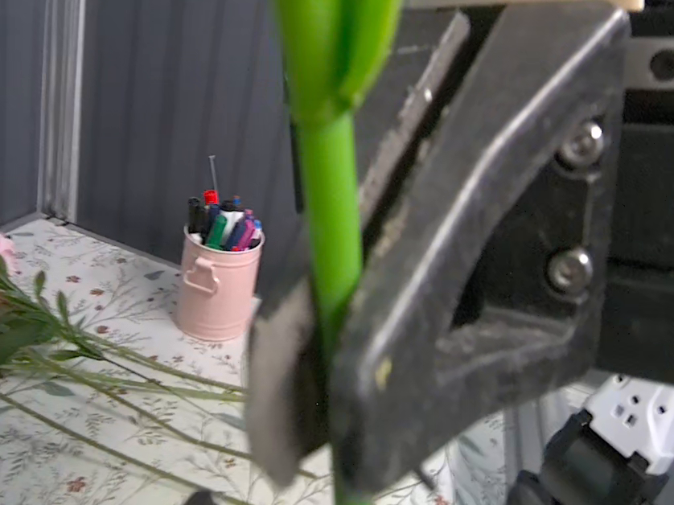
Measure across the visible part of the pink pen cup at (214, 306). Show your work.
Physical size: about 11.1 cm
Edges: (210, 340), (222, 250)
Apparent size = sqrt((222 - 210)^2 + (340 - 250)^2) = 91 px
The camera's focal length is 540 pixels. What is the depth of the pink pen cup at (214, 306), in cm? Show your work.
Depth = focal length * physical size / apparent size = 540 * 11.1 / 91 = 65.9 cm
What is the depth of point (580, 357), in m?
0.094
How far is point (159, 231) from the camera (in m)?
0.846
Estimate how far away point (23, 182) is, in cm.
78.7
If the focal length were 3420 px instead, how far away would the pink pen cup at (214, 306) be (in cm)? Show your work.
Depth = focal length * physical size / apparent size = 3420 * 11.1 / 91 = 417.2 cm
